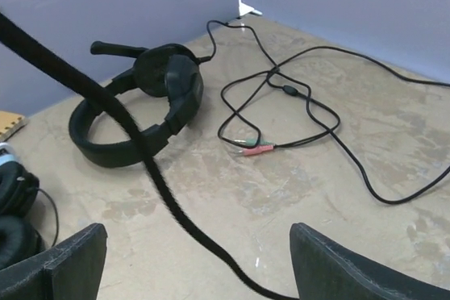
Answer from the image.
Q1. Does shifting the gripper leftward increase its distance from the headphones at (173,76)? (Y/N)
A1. N

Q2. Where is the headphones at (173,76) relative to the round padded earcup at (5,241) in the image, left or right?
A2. right

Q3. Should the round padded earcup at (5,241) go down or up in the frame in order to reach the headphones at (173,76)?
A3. up

